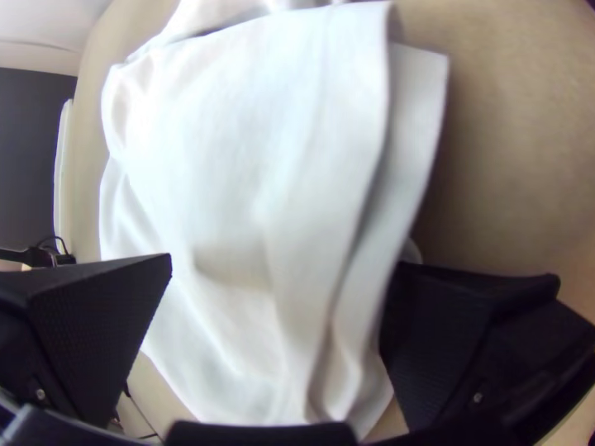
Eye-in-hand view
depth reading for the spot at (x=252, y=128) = 9.2 cm
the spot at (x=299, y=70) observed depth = 7.9 cm
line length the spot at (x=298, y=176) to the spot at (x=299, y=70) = 3.3 cm
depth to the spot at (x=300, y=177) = 8.1 cm
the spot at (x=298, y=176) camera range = 8.1 cm
